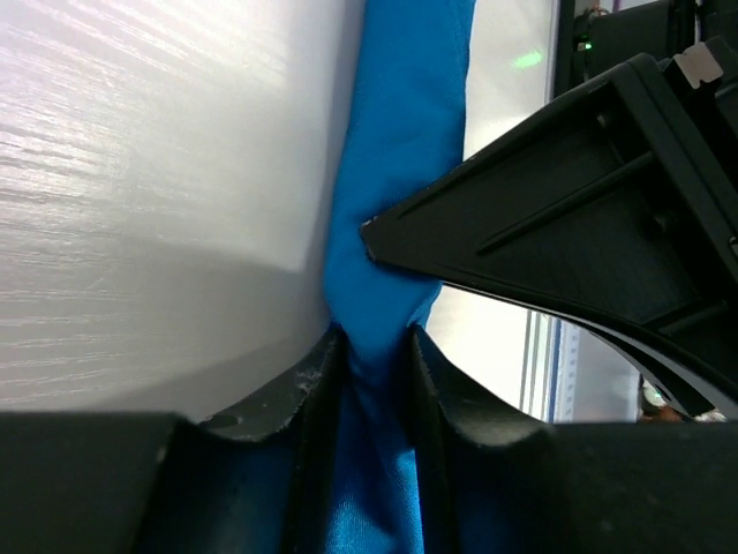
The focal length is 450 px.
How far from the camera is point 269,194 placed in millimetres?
130

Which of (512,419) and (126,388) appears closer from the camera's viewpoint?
(512,419)

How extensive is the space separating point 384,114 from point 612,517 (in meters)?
0.135

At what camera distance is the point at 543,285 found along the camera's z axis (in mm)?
123

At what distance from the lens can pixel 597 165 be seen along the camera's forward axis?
120mm

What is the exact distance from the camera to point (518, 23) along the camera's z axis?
0.877 ft

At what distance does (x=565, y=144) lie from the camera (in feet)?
0.402

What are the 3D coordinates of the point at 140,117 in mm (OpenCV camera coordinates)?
(-53, -36, 100)

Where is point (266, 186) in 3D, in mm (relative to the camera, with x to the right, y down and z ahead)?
(-31, -27, 129)

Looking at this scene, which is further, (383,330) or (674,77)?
(383,330)

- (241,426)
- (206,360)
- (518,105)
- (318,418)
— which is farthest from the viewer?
(518,105)

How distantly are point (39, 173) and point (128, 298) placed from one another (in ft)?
0.099

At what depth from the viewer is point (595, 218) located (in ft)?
0.392

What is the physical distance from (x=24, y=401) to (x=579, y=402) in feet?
1.446

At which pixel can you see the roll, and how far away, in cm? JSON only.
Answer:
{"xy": [386, 208], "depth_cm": 14.2}

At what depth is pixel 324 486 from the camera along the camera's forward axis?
4.11 inches

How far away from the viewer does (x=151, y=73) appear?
0.334ft

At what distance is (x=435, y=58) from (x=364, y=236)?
62mm
